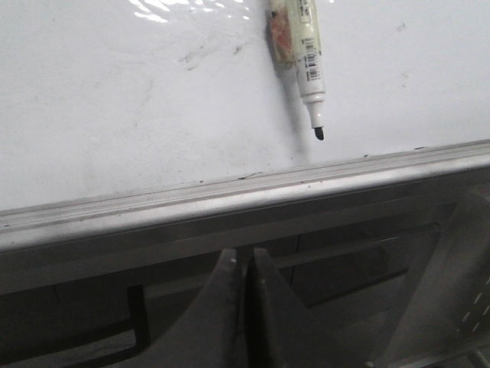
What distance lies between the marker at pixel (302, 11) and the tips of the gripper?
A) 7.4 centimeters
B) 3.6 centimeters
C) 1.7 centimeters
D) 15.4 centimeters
D
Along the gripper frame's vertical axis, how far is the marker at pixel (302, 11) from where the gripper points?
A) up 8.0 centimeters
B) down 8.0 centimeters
A
